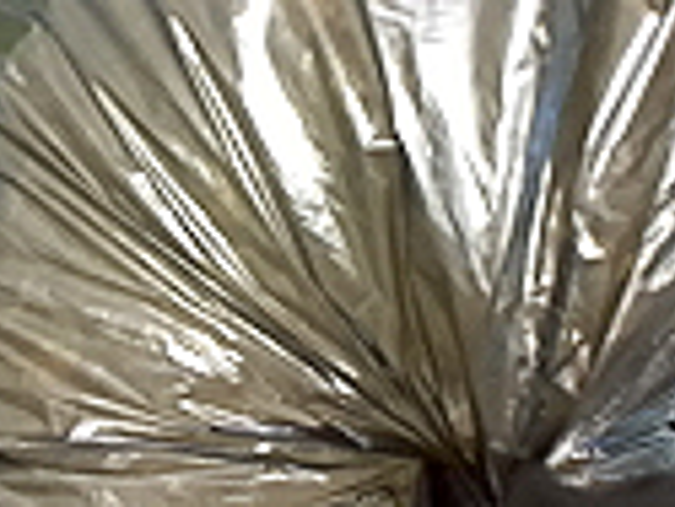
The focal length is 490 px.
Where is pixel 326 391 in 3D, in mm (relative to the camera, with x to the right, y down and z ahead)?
(-3, 38, 135)

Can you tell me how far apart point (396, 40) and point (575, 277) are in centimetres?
7.6

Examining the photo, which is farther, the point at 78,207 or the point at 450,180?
the point at 78,207

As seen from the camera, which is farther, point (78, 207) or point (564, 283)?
point (78, 207)

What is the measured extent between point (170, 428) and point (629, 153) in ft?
0.47

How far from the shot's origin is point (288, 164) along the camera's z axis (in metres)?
0.13

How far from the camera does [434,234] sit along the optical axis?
0.409 ft

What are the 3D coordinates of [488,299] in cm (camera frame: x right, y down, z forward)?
(3.9, 1.2, 12.3)

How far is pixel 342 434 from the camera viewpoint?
0.449 ft

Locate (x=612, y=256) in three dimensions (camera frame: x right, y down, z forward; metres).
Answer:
(0.071, 0.001, 0.121)

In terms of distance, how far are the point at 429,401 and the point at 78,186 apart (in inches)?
4.49

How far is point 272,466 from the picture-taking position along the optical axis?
0.14m

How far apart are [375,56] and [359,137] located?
0.067 feet

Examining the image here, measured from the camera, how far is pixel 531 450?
0.13 meters

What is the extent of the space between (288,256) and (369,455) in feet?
0.20

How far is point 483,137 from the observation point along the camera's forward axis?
4.71 inches

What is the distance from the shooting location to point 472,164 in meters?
0.12

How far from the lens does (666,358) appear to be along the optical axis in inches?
5.02

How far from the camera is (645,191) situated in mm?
118

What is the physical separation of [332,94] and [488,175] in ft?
0.15
